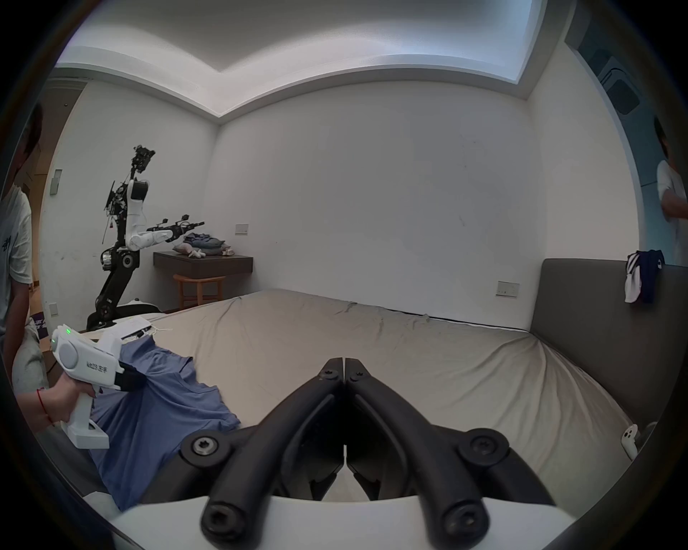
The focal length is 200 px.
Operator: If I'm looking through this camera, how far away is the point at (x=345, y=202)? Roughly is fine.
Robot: approx. 138 centimeters
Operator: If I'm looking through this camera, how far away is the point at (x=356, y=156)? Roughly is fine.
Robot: approx. 132 centimeters
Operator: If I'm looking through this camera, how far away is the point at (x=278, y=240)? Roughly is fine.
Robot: approx. 159 centimeters
